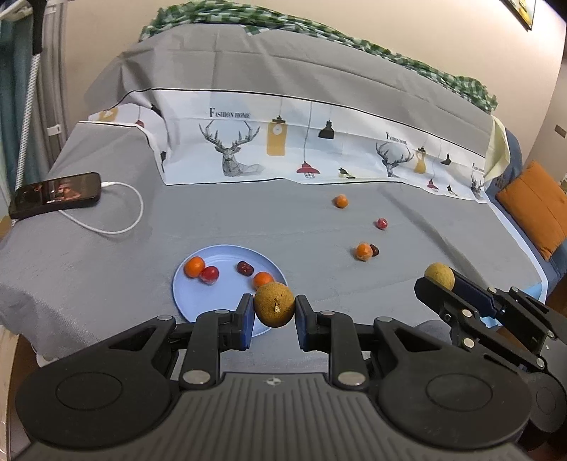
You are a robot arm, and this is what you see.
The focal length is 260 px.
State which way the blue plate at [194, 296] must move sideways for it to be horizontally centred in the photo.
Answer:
right
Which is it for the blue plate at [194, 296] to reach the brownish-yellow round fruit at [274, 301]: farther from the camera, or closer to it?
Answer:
closer
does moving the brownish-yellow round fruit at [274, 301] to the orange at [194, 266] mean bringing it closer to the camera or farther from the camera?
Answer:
farther
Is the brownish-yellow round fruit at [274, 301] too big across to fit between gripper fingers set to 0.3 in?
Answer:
yes
